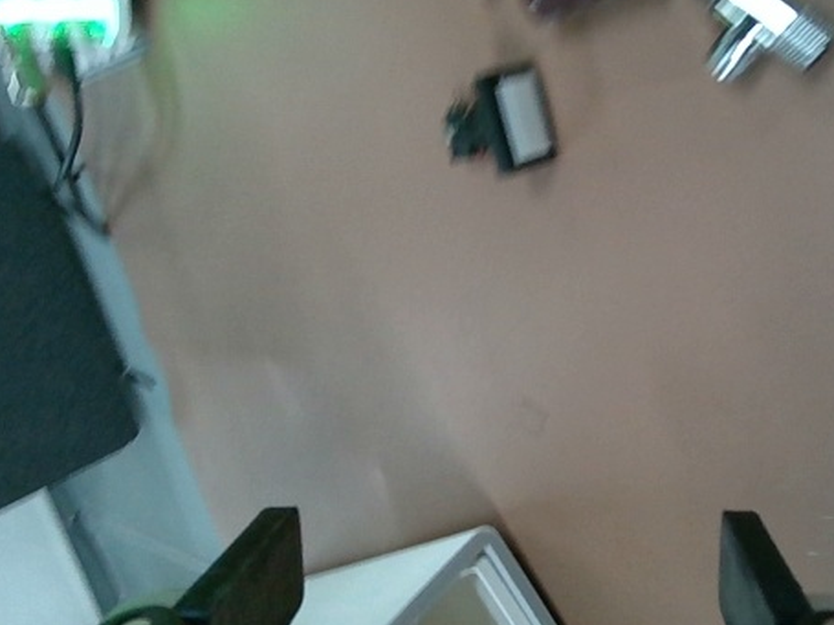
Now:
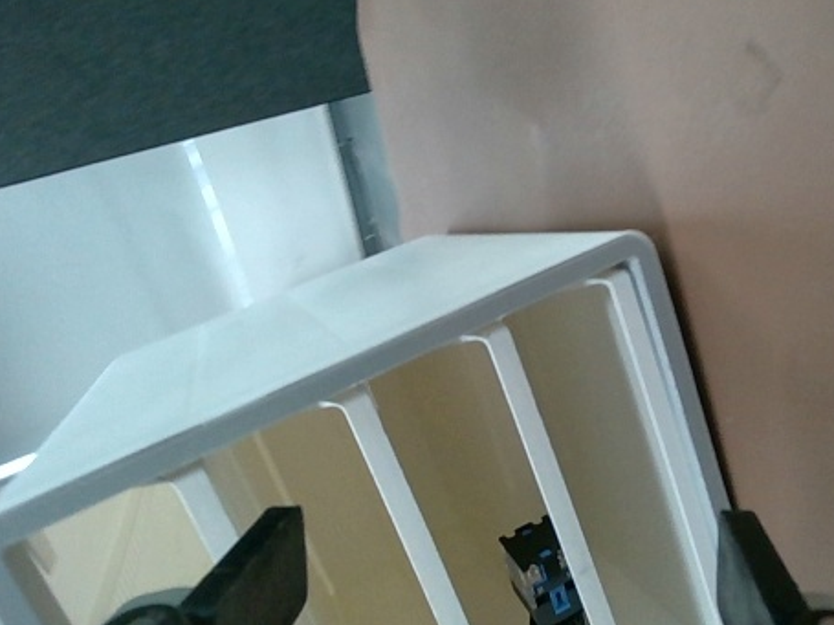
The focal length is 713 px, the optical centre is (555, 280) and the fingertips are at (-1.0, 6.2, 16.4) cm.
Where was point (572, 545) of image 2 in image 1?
out of view
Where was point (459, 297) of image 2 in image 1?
[377, 620]
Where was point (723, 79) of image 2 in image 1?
[513, 420]
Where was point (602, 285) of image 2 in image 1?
[472, 572]
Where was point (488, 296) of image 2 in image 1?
[404, 609]
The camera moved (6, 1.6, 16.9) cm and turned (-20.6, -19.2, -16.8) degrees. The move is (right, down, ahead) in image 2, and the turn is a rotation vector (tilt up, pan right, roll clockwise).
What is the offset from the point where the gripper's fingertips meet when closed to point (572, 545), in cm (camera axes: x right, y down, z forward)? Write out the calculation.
In image 1: out of view, so can't triangulate
Estimated depth: about 34.2 cm
Right of the camera = (x - centre x) * depth / focal length = (572 - 555) * 34.2 / 713 = 0.8 cm
Down from the camera = (y - centre y) * depth / focal length = (545 - 280) * 34.2 / 713 = 12.7 cm
From the fingertips = (right, down, depth) - fingertips = (0.8, 12.7, 34.2) - (-1.0, 6.2, 16.4) = (1.8, 6.5, 17.8) cm
Would the fingertips close on that exact spot? no
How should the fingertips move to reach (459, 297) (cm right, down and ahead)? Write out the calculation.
In image 1: (377, 620)
Lens distortion: small
Corrected for the turn = (377, 620) rotated by (20.6, 19.2, 16.8) degrees = (579, 312)
Parallax in x = 579 - 459 = 120 px
Pixels from centre = 579 - 555 = 24 px
Depth = (focal length * move right - pixels from centre * move ahead) / parallax = (713 * 6 - 24 * 16.9) / 120 = (4278 - 405.6) / 120 = 3872.4 / 120 = 32.3 cm
Right of the camera = (x - centre x) * depth / focal length = (459 - 555) * 32.3 / 713 = -4.3 cm
Down from the camera = (y - centre y) * depth / focal length = (297 - 280) * 32.3 / 713 = 0.8 cm
From the fingertips = (right, down, depth) - fingertips = (-4.3, 0.8, 32.3) - (-1.0, 6.2, 16.4) = (-3.3, -5.4, 15.9) cm
Would the fingertips close on that exact spot? no
